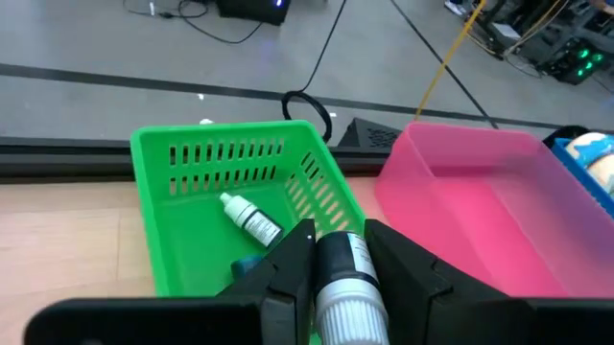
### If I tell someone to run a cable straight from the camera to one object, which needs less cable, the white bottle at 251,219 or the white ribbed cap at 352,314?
The white ribbed cap.

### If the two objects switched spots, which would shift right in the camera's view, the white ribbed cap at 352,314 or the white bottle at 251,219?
The white bottle.

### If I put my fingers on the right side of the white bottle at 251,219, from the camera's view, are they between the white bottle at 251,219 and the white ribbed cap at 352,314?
Yes.

